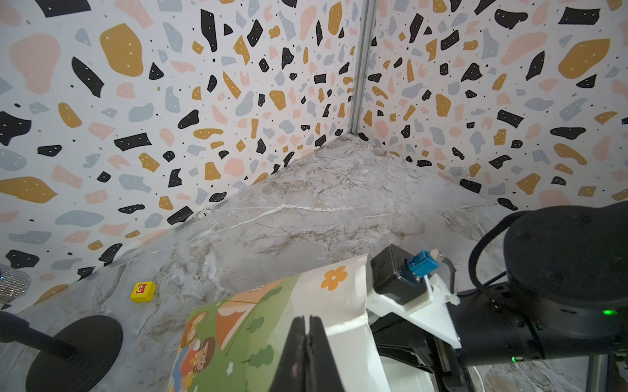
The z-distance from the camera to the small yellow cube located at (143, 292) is 16 inches.
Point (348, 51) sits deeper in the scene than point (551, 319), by 21 inches.
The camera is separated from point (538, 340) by 6 inches.
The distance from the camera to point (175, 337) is 14 inches.
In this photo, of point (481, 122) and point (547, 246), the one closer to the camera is point (547, 246).
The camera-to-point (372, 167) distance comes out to 27 inches.
